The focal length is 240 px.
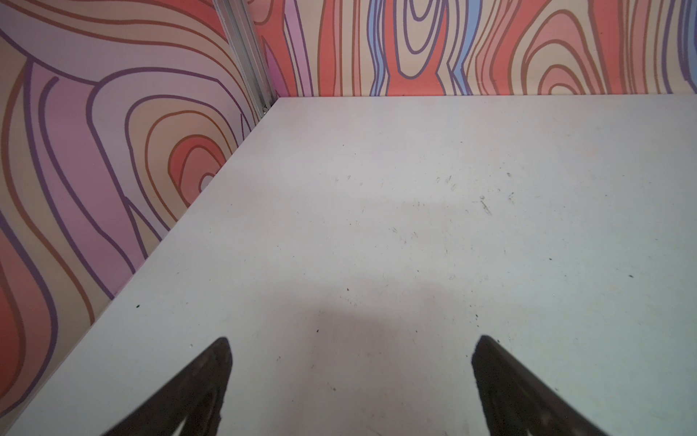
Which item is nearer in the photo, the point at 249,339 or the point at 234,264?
the point at 249,339

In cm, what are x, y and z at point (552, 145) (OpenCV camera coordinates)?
(22.2, -7.1, 26.7)

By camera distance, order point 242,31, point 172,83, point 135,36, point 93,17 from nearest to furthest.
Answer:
point 93,17, point 135,36, point 172,83, point 242,31

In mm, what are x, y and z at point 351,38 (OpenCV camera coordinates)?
(2, -253, 376)

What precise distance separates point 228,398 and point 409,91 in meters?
0.43

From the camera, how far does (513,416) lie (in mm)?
69

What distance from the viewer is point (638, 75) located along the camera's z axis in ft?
1.07

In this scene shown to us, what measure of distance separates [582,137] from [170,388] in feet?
1.27

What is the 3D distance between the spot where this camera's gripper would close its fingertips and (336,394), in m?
0.07

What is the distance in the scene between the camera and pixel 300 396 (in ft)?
0.49

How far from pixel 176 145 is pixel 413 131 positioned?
31.0 centimetres

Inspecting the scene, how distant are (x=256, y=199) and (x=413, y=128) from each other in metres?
0.21

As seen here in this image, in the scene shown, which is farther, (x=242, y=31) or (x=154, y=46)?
(x=242, y=31)

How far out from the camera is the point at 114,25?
245 millimetres

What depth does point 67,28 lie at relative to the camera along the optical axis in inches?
8.39

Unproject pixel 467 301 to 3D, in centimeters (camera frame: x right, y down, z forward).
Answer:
(8.3, 5.8, 17.3)

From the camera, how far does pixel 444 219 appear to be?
0.724ft

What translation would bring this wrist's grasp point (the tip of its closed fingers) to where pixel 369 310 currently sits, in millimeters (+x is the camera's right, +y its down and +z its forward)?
(15, 14, 83)

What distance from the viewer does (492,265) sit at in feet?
0.61

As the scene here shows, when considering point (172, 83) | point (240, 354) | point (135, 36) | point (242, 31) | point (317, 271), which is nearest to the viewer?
point (240, 354)

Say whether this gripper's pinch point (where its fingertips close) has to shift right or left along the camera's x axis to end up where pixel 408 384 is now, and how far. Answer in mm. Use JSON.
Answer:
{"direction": "right", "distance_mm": 36}

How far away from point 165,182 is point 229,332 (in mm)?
231

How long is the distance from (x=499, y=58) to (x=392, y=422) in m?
0.43

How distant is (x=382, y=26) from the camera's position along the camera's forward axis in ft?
1.17

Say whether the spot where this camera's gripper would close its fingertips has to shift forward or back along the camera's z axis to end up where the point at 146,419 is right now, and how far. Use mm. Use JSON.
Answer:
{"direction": "back", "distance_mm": 32}

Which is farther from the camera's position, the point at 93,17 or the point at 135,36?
the point at 135,36

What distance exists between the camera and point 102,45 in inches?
9.34
